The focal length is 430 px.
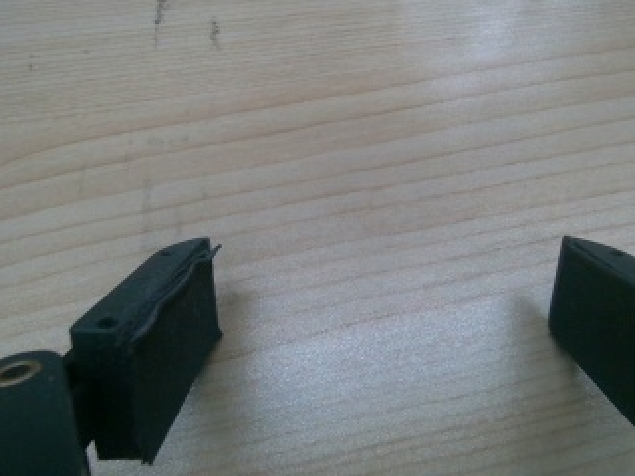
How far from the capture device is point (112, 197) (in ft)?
0.41

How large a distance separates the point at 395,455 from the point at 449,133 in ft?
0.30

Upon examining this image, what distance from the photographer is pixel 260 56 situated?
0.490 ft

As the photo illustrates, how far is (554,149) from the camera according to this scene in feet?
0.41

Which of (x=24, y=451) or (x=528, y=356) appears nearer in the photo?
(x=24, y=451)

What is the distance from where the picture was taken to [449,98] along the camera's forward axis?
13.7cm

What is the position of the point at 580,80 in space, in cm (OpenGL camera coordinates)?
(8.7, 5.2, -13.8)

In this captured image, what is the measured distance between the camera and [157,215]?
121mm

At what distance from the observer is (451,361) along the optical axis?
99 millimetres

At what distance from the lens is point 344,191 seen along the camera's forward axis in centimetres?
12.2

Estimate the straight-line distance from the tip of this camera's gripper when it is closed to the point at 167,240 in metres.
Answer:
0.06

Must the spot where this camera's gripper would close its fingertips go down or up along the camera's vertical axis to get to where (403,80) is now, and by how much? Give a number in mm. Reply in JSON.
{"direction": "up", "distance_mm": 60}

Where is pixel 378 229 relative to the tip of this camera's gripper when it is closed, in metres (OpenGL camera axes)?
(0.001, 0.010, -0.003)

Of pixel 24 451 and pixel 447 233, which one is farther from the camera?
pixel 447 233

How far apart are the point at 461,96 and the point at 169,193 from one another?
95 mm

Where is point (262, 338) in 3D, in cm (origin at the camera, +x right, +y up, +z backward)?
(-1.3, -2.4, -10.4)

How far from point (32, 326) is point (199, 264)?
0.06 metres

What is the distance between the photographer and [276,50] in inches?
5.90

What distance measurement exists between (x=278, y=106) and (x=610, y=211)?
4.02 inches

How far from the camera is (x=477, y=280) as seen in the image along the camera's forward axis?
4.24 inches

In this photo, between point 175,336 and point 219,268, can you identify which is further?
point 219,268

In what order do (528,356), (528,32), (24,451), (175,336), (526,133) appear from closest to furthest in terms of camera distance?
1. (24,451)
2. (175,336)
3. (528,356)
4. (526,133)
5. (528,32)

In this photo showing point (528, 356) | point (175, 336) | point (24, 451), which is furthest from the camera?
point (528, 356)

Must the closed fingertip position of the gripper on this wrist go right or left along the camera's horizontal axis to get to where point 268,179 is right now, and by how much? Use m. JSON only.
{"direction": "left", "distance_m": 0.029}

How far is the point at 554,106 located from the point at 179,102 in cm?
12.0

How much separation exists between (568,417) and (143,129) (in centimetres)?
13.9

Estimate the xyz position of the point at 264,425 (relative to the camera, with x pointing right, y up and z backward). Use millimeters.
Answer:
(-11, -41, -95)
